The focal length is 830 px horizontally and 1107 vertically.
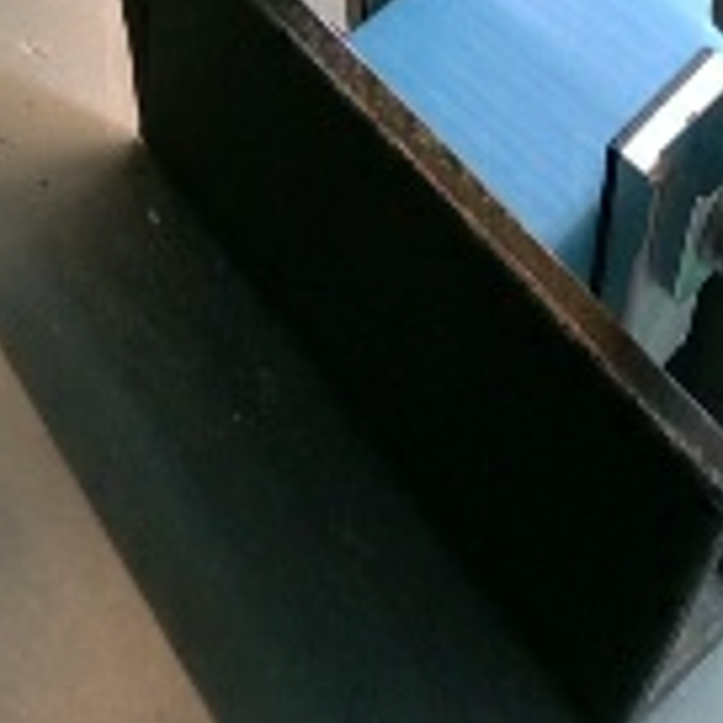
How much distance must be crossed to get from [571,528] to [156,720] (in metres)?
0.049

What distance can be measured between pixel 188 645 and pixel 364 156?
49 mm

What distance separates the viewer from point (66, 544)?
7.9 centimetres

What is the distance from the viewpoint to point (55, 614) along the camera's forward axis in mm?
72

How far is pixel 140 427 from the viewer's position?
0.321ft

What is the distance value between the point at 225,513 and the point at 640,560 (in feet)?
0.152

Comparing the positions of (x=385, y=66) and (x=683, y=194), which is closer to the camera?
(x=683, y=194)

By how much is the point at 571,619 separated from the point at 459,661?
15 millimetres

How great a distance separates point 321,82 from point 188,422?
3.5cm

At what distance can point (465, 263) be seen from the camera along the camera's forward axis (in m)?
0.094

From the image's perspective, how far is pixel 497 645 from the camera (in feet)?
0.358

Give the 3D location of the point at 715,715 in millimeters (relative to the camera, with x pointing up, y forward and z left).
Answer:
(-45, 134, -60)

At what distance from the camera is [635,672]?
0.095m

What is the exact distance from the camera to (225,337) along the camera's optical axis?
127 mm

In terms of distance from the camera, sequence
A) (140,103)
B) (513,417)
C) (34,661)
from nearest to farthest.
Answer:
(34,661)
(513,417)
(140,103)

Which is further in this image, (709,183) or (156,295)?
(156,295)

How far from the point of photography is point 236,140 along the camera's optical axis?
0.130 m

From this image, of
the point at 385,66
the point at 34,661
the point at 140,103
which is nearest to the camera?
the point at 34,661

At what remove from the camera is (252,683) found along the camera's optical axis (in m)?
0.079

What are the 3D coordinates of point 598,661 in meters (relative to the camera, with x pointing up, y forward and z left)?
(-0.028, 0.101, -0.030)

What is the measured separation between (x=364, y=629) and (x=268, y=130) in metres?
0.056

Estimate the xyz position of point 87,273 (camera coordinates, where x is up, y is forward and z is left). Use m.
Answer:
(0.009, 0.116, 0.036)

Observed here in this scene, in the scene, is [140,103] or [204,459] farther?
[140,103]
